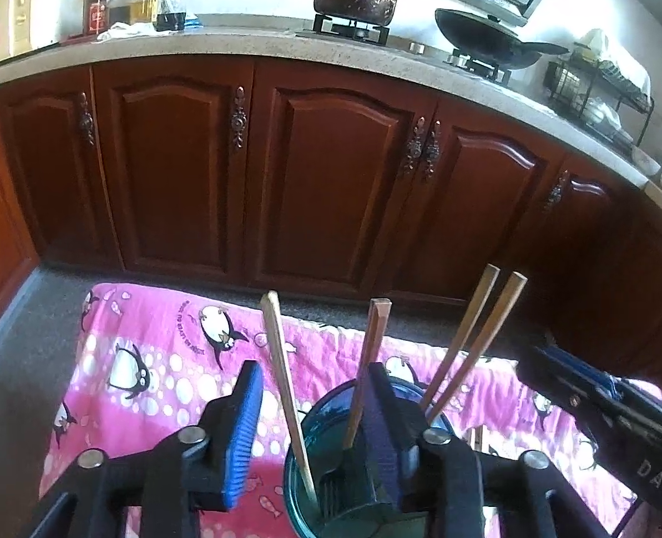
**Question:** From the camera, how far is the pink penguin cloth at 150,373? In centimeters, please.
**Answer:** 28.3

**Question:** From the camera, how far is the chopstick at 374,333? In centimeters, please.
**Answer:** 18.3

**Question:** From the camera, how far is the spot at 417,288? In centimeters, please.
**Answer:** 105.3

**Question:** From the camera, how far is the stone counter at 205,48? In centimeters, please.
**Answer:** 56.2

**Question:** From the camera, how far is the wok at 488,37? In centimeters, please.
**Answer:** 68.3

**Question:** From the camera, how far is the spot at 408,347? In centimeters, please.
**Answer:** 34.4

